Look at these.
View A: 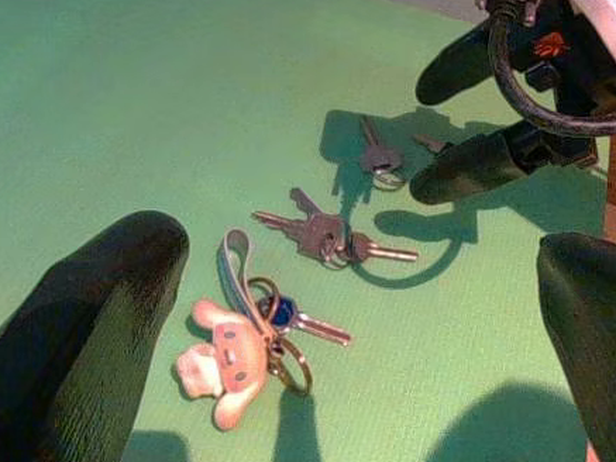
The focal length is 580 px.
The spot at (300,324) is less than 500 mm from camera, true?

yes

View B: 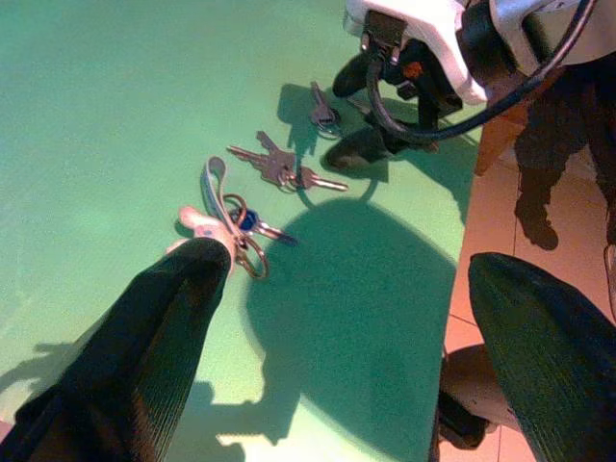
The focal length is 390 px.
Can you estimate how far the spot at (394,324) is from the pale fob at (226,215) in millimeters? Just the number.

121

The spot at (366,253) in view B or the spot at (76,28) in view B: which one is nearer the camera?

spot at (366,253) in view B

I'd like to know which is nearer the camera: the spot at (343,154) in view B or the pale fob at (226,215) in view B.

pale fob at (226,215) in view B

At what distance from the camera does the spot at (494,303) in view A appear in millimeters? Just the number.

293

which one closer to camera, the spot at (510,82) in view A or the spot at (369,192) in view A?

spot at (510,82) in view A

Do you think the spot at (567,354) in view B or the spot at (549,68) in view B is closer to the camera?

spot at (567,354) in view B

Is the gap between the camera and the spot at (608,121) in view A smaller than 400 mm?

yes

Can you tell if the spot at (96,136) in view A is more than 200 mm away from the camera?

yes

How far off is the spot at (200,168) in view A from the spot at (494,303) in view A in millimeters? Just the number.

174

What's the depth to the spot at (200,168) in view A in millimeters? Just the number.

323

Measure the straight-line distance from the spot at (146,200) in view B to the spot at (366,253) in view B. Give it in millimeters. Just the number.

144

